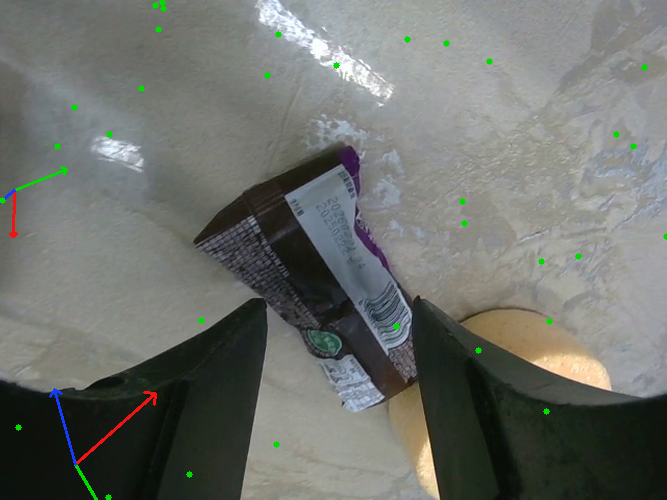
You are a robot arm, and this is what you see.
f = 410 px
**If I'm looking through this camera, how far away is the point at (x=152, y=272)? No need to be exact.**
The camera sees the point at (x=152, y=272) at a depth of 15 cm.

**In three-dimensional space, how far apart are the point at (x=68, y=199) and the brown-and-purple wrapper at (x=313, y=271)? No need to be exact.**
The 3D distance between the point at (x=68, y=199) and the brown-and-purple wrapper at (x=313, y=271) comes to 8 cm.

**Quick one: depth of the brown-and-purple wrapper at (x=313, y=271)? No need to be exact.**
Relative to the camera, the brown-and-purple wrapper at (x=313, y=271) sits at a depth of 14 cm.

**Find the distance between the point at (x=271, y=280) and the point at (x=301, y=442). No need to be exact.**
In the real scene, the point at (x=271, y=280) and the point at (x=301, y=442) are separated by 12 cm, point to point.

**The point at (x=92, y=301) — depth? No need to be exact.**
The distance between the lens and the point at (x=92, y=301) is 15 cm.

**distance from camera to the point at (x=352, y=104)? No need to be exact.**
The distance between the camera and the point at (x=352, y=104) comes out to 14 cm.

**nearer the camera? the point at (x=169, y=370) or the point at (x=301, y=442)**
Looking at the point at (x=169, y=370) and the point at (x=301, y=442), what sits nearer the lens is the point at (x=169, y=370).

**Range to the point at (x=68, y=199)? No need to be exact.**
The distance between the camera and the point at (x=68, y=199) comes out to 13 cm.

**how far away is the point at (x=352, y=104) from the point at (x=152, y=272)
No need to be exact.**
The vector from the point at (x=152, y=272) to the point at (x=352, y=104) has a length of 9 cm.

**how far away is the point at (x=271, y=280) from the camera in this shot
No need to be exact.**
The depth at the point at (x=271, y=280) is 14 cm.

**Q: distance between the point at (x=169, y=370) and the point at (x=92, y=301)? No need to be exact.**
The direct distance between the point at (x=169, y=370) and the point at (x=92, y=301) works out to 9 cm.

